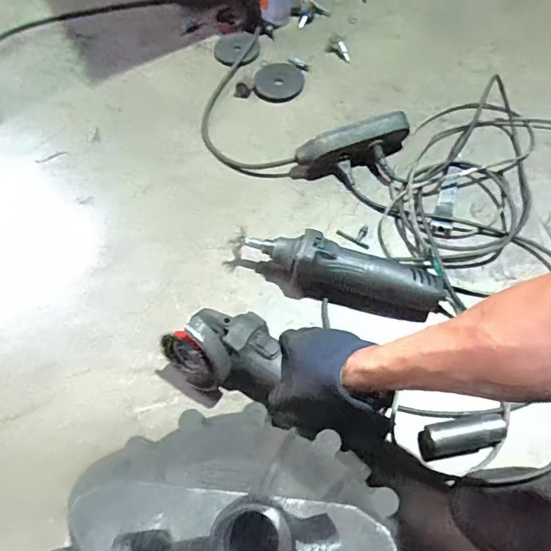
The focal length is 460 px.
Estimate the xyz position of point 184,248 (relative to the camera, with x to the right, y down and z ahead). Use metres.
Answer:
(-0.137, -0.040, 0.695)

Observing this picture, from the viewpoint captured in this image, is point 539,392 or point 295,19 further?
point 295,19

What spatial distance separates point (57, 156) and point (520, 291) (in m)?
0.747

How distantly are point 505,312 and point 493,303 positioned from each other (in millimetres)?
12

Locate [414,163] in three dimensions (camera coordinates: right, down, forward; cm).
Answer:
(22.1, -17.7, 73.0)

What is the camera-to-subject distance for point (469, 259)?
651 mm

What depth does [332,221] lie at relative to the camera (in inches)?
27.52

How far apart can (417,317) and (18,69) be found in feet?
2.855

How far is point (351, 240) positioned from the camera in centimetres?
68.3

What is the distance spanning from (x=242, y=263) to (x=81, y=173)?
0.330 metres

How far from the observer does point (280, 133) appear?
79.6 centimetres

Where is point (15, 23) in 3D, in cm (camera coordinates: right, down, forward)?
(-55.3, -53.7, 97.6)

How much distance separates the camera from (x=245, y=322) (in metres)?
0.561

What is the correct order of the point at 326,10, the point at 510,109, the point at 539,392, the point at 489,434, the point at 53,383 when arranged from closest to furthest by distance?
1. the point at 539,392
2. the point at 489,434
3. the point at 53,383
4. the point at 510,109
5. the point at 326,10

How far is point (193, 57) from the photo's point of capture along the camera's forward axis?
2.883 ft

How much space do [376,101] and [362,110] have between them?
0.029 metres

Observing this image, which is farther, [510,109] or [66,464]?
[510,109]

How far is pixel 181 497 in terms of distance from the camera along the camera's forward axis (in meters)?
0.370

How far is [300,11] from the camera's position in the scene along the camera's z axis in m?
0.925

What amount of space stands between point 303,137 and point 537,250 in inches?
15.90

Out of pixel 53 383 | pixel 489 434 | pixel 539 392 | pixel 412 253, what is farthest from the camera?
pixel 412 253

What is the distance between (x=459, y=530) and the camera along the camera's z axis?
1.621ft

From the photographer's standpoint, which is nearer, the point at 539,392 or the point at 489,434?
the point at 539,392
